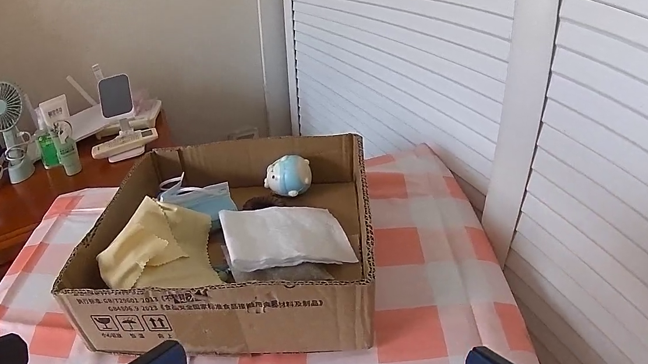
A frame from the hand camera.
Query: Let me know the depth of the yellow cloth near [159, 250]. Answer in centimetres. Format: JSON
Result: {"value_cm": 34.4}
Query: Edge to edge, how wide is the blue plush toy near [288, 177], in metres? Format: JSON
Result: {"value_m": 0.050}
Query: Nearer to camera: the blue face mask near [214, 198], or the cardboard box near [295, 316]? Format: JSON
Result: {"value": "cardboard box"}
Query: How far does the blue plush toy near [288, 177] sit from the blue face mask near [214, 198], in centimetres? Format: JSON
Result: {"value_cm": 8.3}
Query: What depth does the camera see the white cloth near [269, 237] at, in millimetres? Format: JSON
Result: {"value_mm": 387}
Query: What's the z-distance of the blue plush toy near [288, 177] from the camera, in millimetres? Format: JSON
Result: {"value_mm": 461}
